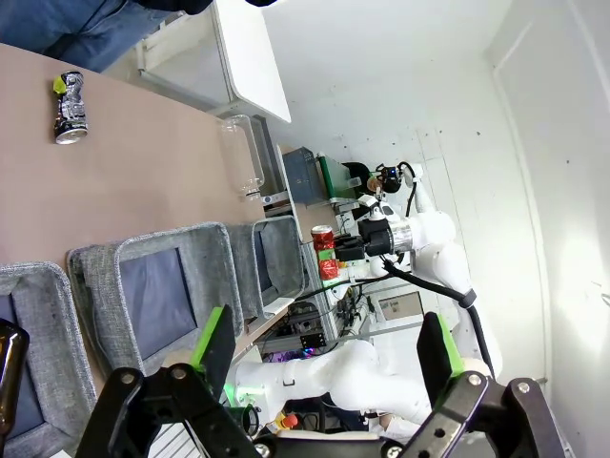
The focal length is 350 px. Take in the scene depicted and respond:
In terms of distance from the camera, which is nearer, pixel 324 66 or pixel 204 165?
pixel 204 165

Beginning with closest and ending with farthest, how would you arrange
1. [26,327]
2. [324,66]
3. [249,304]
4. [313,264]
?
[26,327], [249,304], [313,264], [324,66]

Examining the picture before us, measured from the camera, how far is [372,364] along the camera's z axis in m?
0.84

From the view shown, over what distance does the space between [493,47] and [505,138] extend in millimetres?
975

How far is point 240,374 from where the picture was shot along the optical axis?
929 mm

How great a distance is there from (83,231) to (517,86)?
3.53 m

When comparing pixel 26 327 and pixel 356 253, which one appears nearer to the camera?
pixel 26 327

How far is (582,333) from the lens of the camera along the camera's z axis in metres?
2.22

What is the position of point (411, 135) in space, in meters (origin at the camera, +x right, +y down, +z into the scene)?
(1.062, -0.990, 3.259)

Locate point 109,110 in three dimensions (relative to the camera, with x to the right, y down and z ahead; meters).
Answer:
(-0.349, -0.220, 0.520)

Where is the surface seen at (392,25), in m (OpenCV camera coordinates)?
(0.717, -1.717, 2.430)

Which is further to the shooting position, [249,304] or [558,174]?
[558,174]

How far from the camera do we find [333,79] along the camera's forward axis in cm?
321.3

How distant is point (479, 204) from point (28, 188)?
3433 mm

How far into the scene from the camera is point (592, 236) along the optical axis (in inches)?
79.74

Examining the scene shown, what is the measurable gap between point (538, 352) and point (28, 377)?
3985 mm

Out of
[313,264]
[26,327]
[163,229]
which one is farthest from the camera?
[313,264]

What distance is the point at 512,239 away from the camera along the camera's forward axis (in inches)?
117.31

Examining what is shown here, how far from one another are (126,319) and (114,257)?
7.4cm

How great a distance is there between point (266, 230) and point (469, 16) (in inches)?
108.52

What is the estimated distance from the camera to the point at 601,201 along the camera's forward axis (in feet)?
6.05

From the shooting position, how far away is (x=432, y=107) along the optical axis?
316.4 cm

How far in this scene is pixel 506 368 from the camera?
3.05 m
